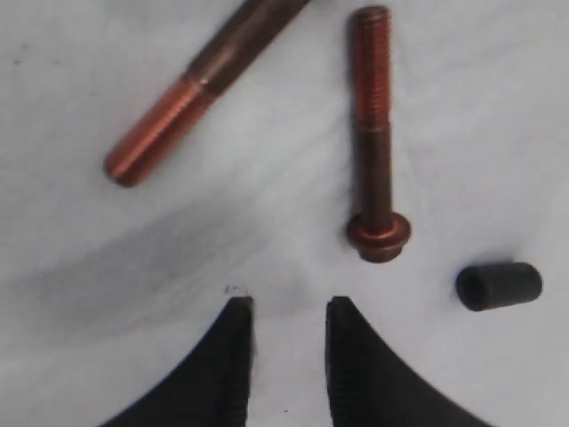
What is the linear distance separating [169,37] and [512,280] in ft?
0.53

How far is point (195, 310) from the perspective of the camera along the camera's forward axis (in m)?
0.14

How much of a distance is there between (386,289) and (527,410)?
0.27 m

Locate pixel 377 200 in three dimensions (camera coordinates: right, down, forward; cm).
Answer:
(2.6, 0.2, 12.9)

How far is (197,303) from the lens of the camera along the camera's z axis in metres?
0.14

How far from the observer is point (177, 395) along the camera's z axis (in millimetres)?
66

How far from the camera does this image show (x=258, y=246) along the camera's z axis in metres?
0.13

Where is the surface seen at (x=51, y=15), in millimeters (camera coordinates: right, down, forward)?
(-43, -32, 78)

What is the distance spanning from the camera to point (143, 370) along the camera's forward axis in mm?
142

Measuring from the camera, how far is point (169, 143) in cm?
9.4

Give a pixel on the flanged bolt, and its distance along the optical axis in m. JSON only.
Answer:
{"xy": [373, 134], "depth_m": 0.117}

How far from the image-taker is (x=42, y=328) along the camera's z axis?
117mm

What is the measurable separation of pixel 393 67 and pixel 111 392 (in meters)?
0.13

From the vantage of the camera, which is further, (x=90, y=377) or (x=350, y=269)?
(x=350, y=269)

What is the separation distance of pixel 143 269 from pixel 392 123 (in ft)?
0.27

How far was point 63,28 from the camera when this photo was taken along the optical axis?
0.08m

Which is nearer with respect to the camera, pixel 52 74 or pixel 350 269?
pixel 52 74

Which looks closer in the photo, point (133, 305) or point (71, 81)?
point (71, 81)
